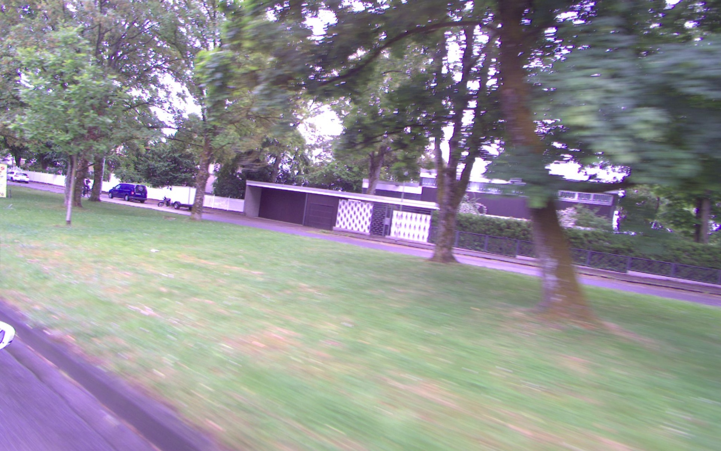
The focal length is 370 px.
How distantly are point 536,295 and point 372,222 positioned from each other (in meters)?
27.7

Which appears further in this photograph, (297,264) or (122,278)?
(297,264)

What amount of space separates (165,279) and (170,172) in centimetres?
4118

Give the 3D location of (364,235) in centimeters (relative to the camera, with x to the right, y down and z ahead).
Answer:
(15, 3, 2971)

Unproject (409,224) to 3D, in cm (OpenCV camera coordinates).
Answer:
(368, -87, 2884)

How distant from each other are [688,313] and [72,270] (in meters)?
13.3

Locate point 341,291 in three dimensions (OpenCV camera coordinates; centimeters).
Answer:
(-39, 99, 693)

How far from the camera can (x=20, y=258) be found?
22.1 ft

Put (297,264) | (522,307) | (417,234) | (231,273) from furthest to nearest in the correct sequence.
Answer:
(417,234)
(297,264)
(231,273)
(522,307)

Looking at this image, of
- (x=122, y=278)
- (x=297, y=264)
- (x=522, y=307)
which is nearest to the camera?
(x=122, y=278)

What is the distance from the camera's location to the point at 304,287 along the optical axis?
6984 mm

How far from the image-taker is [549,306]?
20.3ft

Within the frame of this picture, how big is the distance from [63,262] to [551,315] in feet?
28.9

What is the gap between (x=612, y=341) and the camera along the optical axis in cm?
545

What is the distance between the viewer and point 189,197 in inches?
1319

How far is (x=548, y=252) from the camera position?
633 cm

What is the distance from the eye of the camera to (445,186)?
13.7 metres

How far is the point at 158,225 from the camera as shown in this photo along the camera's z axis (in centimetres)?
1626

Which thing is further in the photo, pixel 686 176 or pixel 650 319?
pixel 650 319

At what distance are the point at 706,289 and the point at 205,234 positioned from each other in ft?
80.6

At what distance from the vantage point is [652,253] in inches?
224

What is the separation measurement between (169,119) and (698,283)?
31444mm

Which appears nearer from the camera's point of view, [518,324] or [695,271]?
[518,324]
